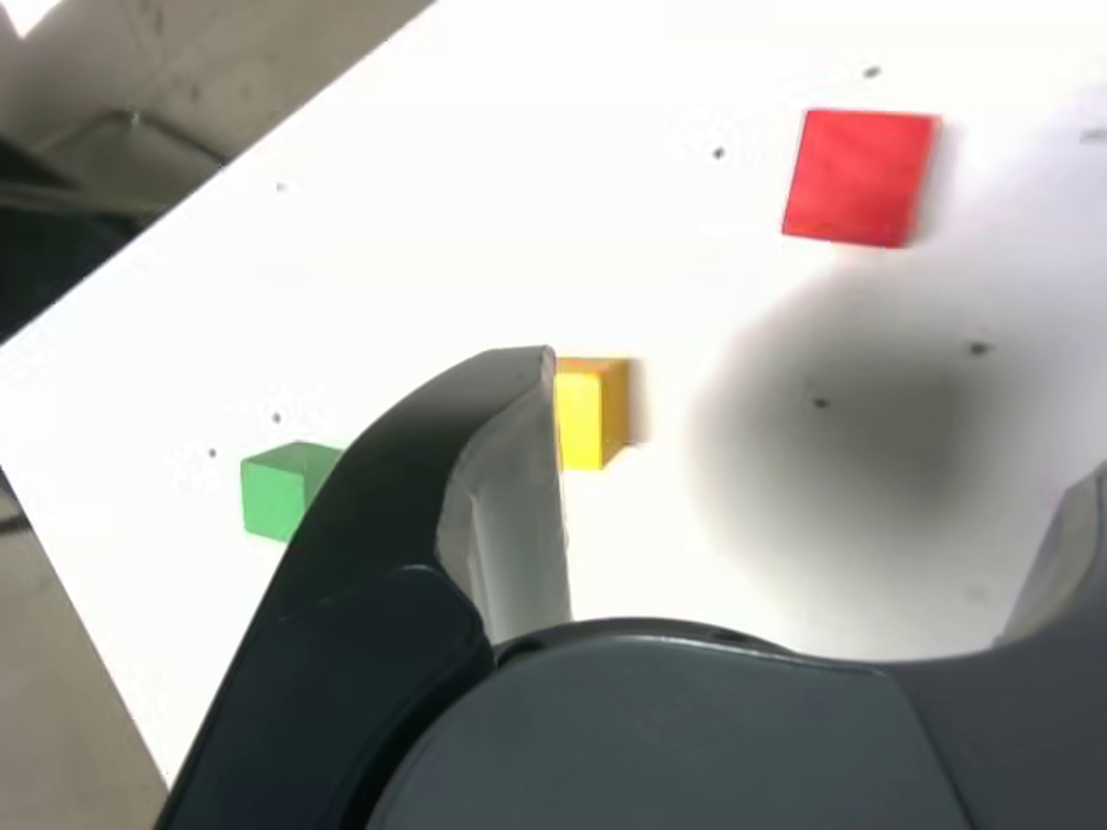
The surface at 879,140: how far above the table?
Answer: It's 4.0 centimeters up.
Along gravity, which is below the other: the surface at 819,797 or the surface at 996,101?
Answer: The surface at 996,101 is lower.
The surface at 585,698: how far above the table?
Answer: Its height is 23.6 centimeters.
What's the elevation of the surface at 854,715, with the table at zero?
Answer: Its height is 23.2 centimeters.
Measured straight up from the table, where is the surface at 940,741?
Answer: Its height is 23.1 centimeters.
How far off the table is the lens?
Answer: The camera is at 28.4 centimeters.
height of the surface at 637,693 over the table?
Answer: It's 23.5 centimeters up.
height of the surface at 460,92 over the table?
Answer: Its height is 0.0 centimeters.
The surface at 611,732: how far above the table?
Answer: It's 23.8 centimeters up.
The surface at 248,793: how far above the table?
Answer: Its height is 24.9 centimeters.
